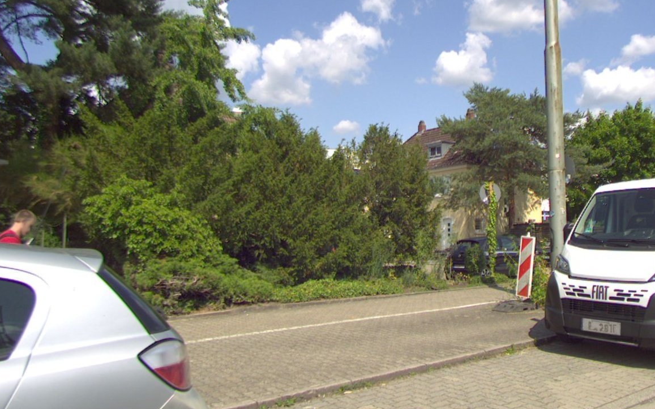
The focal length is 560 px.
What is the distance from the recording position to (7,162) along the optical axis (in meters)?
11.7

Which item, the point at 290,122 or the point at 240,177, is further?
the point at 290,122

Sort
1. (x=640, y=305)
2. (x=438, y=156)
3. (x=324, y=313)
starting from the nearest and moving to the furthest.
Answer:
(x=640, y=305)
(x=324, y=313)
(x=438, y=156)

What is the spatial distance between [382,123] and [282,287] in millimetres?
6009

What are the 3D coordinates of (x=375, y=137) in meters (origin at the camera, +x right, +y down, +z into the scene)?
(1.42, -1.89, 16.39)

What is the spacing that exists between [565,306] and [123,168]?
8.17m

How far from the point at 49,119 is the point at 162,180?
35.9 ft

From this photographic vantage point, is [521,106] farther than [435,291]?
Yes

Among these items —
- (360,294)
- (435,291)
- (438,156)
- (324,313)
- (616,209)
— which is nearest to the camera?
(616,209)

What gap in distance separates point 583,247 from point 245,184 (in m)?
7.65

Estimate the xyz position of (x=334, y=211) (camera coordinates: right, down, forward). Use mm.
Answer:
(179, 178, 13586)

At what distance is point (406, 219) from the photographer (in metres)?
15.0

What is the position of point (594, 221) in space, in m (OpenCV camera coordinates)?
(3.72, 0.22, 7.56)

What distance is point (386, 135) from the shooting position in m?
16.0

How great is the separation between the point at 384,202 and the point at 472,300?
466 cm

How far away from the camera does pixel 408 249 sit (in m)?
15.5

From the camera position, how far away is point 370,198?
15.2 m

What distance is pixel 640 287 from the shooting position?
573cm

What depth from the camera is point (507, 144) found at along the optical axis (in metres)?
31.9

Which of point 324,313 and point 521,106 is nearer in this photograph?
point 324,313

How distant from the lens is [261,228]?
12813 mm

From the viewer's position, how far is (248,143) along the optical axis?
1393cm

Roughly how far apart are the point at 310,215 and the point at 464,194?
2062 cm
